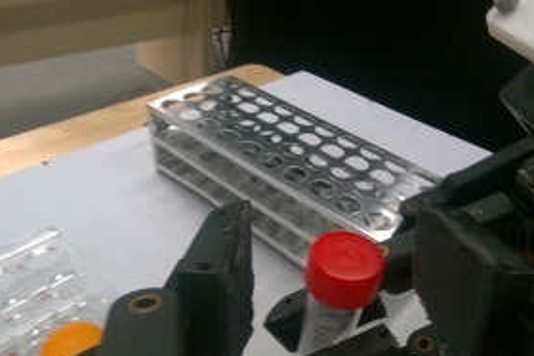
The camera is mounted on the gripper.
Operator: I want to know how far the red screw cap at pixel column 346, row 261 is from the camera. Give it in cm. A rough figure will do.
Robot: I'd estimate 11 centimetres.
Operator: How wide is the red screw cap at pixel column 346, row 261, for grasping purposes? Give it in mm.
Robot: 20 millimetres
